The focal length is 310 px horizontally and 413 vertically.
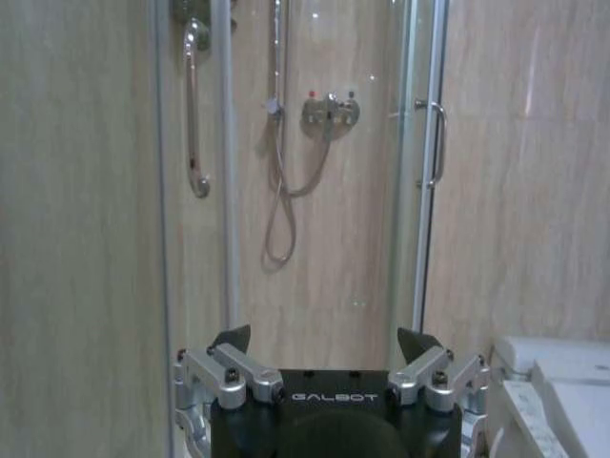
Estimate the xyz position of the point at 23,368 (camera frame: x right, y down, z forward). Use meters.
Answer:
(-0.441, 0.156, 0.473)

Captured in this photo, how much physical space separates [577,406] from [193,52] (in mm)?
1139

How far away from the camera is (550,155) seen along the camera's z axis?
1.123m

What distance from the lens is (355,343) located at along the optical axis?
121.2cm

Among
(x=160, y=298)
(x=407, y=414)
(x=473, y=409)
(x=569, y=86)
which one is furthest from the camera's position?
(x=569, y=86)

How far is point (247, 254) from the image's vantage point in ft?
3.935

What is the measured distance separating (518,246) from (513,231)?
1.87 inches

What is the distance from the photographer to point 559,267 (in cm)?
115.4

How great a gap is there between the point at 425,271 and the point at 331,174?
47.7 cm

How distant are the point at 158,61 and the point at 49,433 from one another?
462mm

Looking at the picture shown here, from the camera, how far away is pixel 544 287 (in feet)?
3.816

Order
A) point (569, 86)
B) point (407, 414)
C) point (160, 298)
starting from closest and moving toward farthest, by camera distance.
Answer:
point (407, 414) → point (160, 298) → point (569, 86)

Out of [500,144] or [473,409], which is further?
[500,144]

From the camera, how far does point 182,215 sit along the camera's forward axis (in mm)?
436

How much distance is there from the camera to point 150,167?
0.429m

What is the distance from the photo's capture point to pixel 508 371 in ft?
3.440

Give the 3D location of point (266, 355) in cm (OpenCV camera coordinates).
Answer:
(-17.7, 36.3, 122.9)

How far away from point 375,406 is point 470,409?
5.5 centimetres

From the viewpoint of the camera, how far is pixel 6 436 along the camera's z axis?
48.9 centimetres

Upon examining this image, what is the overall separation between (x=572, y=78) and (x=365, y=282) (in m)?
0.908

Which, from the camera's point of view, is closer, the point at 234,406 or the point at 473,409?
the point at 234,406

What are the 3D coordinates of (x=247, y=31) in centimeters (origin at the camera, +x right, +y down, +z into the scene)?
(-23.4, -55.4, 113.8)

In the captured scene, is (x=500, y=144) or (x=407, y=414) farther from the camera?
(x=500, y=144)
